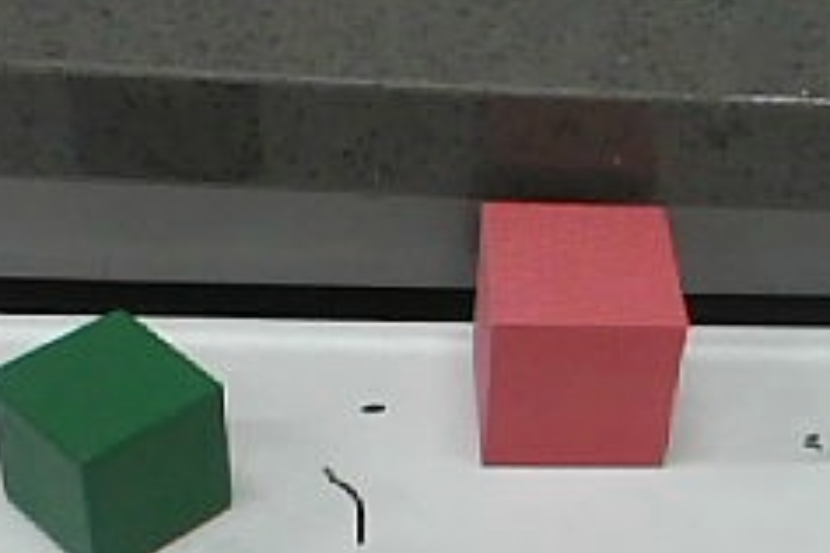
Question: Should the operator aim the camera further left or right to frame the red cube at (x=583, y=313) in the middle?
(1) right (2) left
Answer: 1

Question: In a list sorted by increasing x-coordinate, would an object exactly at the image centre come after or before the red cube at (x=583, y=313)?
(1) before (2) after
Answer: 1

